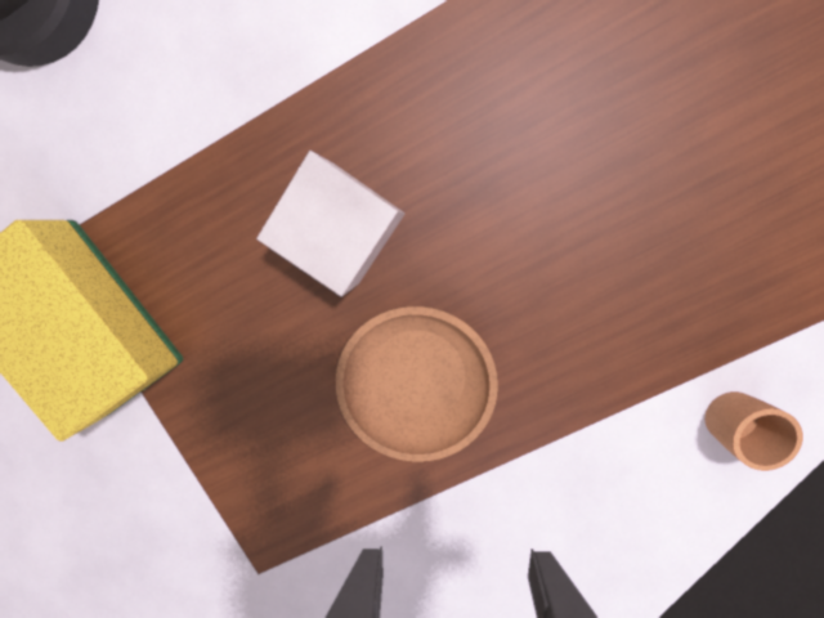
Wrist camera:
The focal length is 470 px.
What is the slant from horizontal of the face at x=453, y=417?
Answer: approx. 34°
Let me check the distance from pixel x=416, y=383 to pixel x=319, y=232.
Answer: approx. 109 mm
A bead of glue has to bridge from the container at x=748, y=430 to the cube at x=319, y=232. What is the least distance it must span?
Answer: approx. 206 mm
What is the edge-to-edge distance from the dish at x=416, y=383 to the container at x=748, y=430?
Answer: approx. 123 mm
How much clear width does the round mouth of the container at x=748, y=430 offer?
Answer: approx. 29 mm
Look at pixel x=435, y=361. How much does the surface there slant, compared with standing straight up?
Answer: approx. 90°
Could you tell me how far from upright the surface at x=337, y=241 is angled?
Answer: approx. 90°
